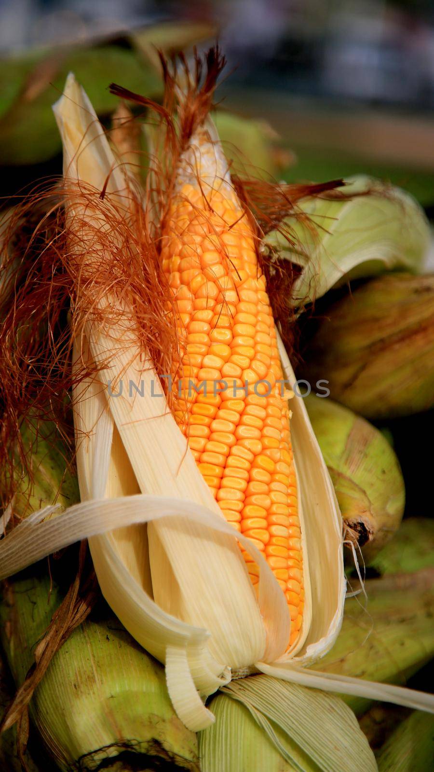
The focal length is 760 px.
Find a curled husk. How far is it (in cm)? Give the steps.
Location: (352, 237)
Edge pixels: (279, 255), (425, 215)
Apparent size = √((425 - 279)² + (255 - 215)²) = 151 px
True size ≈ 6.2 cm
Distance from the camera = focal length · true size / apparent size = 760 · 6.2 / 151 = 31.2 cm
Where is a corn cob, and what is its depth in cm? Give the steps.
Location: (242, 361)
Edge pixels: (200, 133), (289, 643)
Apparent size = √((289 - 200)² + (643 - 133)²) = 518 px
True size ≈ 18.1 cm
Distance from the camera = focal length · true size / apparent size = 760 · 18.1 / 518 = 26.6 cm
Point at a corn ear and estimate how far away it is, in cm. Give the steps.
Location: (194, 488)
Edge pixels: (69, 80), (236, 668)
Apparent size = √((236 - 69)² + (668 - 80)²) = 611 px
True size ≈ 20.0 cm
Distance from the camera = focal length · true size / apparent size = 760 · 20.0 / 611 = 24.9 cm
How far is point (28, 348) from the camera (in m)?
0.279
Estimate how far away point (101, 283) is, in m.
0.263
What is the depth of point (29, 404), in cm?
27.4
